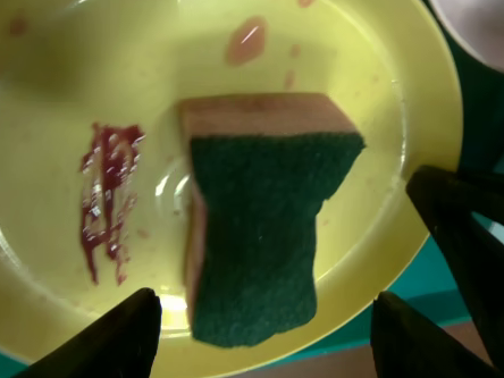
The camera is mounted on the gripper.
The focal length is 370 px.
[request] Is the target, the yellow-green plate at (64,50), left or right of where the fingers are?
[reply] left
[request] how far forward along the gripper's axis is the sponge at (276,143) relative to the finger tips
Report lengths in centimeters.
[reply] approx. 3 cm
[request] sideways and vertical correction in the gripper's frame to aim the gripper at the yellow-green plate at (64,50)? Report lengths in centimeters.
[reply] left 6 cm, then up 6 cm
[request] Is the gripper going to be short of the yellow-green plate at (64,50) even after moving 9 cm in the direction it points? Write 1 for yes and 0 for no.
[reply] 0
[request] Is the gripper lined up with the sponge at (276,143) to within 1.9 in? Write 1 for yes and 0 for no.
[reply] 1
